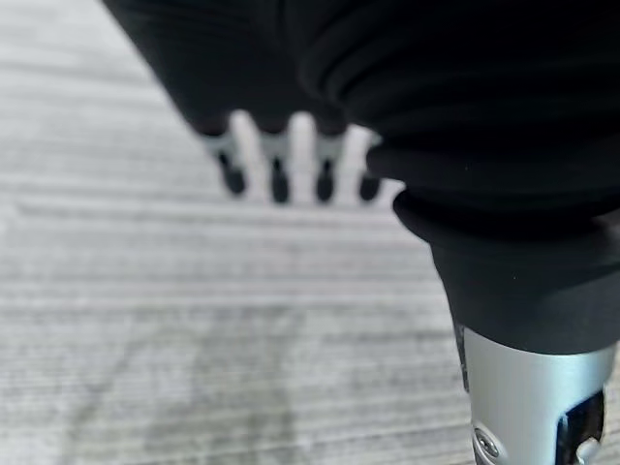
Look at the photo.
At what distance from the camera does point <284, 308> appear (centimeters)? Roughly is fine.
29 cm.
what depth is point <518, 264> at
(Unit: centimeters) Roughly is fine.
7 cm.
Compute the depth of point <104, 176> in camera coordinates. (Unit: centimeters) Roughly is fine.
35 cm.
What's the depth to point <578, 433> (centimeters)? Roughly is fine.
8 cm.
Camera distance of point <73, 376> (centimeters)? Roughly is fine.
22 cm.
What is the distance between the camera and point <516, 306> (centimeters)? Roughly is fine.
7 cm.
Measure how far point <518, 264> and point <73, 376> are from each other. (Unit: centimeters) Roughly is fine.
29 cm.
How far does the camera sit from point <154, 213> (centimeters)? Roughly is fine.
33 cm.
